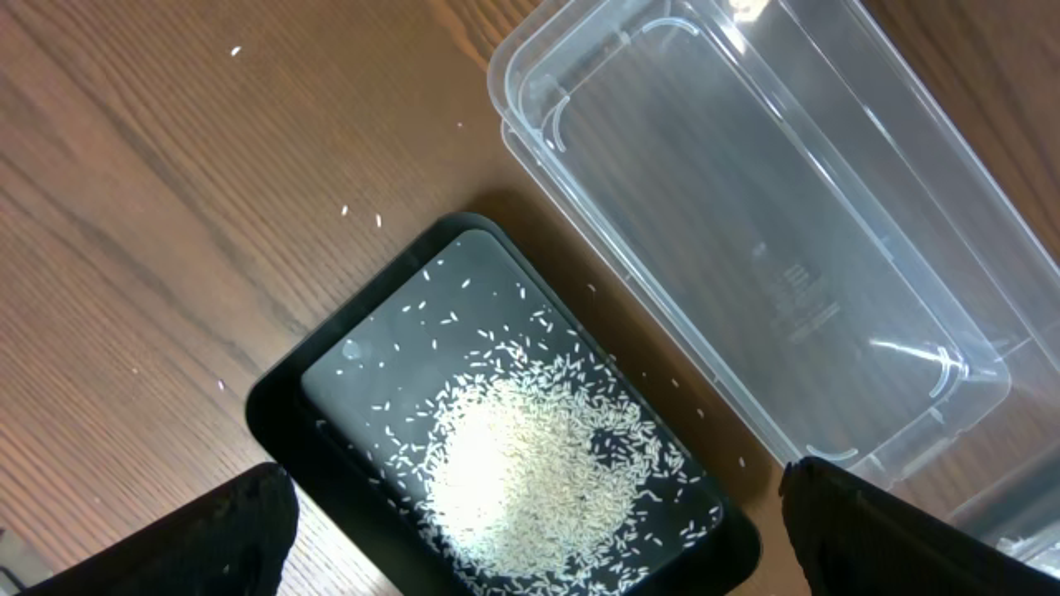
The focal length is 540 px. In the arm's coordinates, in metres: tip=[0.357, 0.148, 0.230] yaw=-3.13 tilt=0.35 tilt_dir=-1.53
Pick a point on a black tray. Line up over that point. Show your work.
Black tray: pixel (307, 444)
Where the gripper would land: (535, 311)
Gap right in the picture ~ -0.144 m
Gap up in the picture ~ -0.087 m
Picture right, in the arm's axes = (cos(yaw), sin(yaw)) = (cos(-3.13), sin(-3.13)) = (-1.000, -0.012)
Picture up, in the arm's axes = (-sin(yaw), cos(yaw)) = (0.012, -1.000)
Move = gap right * picture right + gap up * picture up = -0.144 * (-1.000, -0.012) + (-0.087) * (0.012, -1.000) = (0.143, 0.089) m
New position = tip + move = (0.357, 0.148) + (0.143, 0.089) = (0.500, 0.237) m
Distance to move = sqrt(0.143**2 + 0.089**2) = 0.168 m
Lined up already (within 0.02 m)? 0.168 >= 0.02, so no
